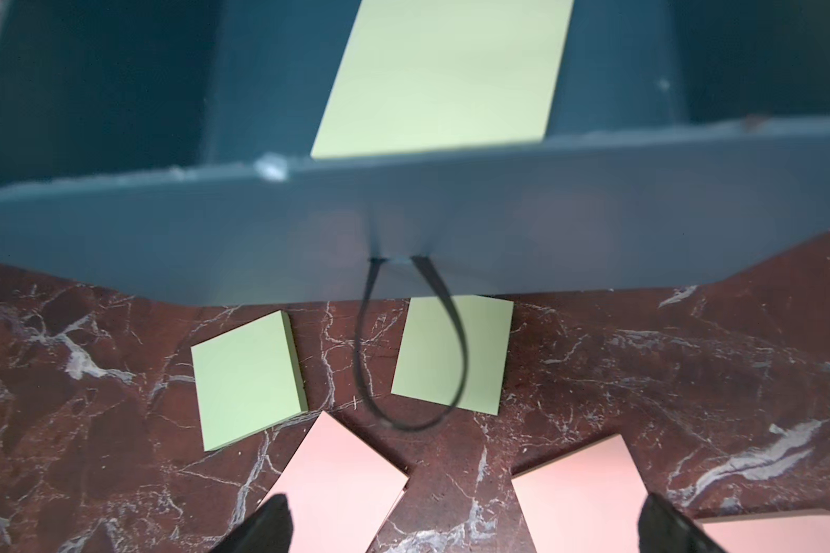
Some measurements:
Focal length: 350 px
(1) Pulling the pink note at column 581, row 496 toward the side edge of the photo it's farthest from: right or left?
Solution: left
(2) Looking through the back of a transparency of this image, is the green sticky note at column 249, row 383 on the left or right of the pink note at column 581, row 496?
Solution: right
(3) If a scanner read this picture from top to bottom, which of the pink note at column 581, row 496 or the green sticky note at column 249, row 383 would get scanned last?
Solution: the pink note
(4) In OpenGL-style texture coordinates with v = 0 at the bottom of the image, which has the smaller v, the green sticky note at column 249, row 383 or the pink note at column 581, row 496?
Solution: the pink note
